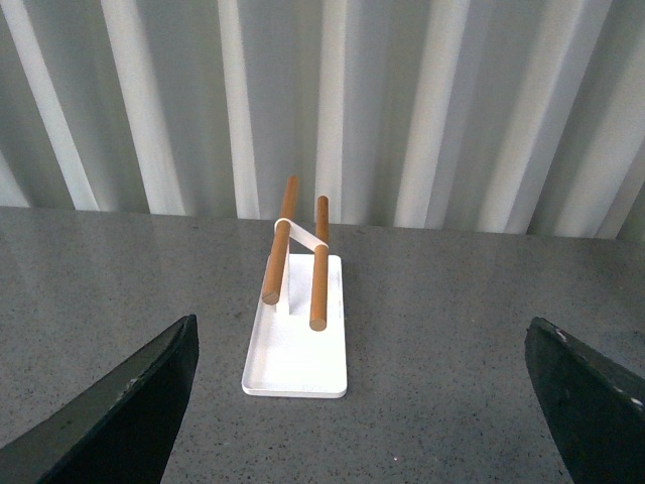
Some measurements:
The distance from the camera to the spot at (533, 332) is 9.7cm.
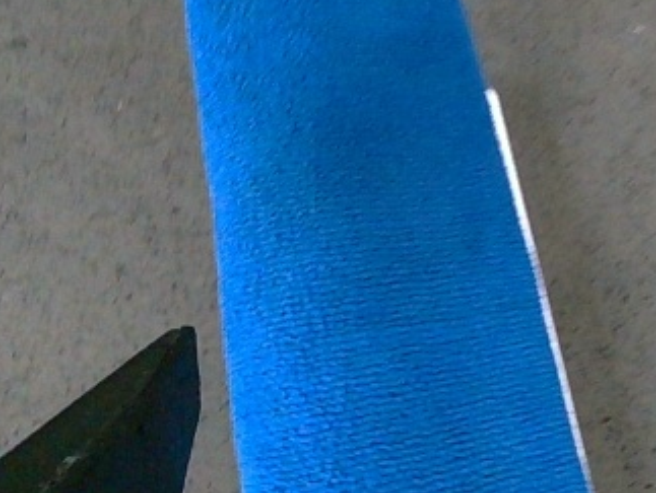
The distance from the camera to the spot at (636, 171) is 37.3cm.
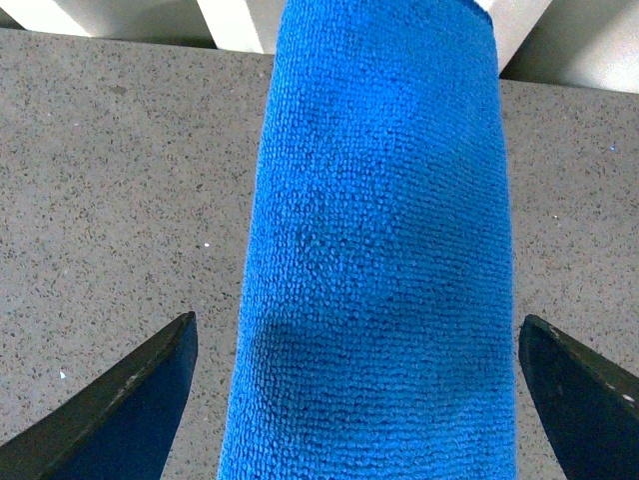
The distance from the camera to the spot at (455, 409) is 10.7cm.
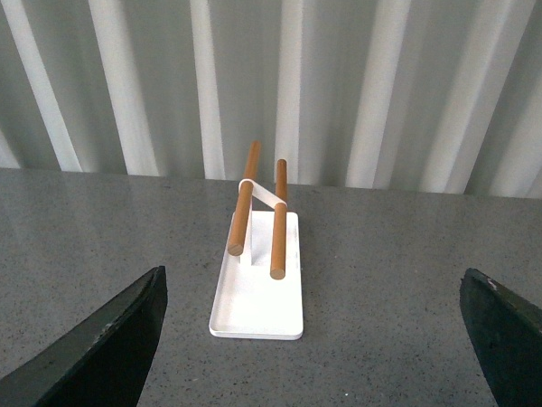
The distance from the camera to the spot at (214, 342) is 39.9cm.
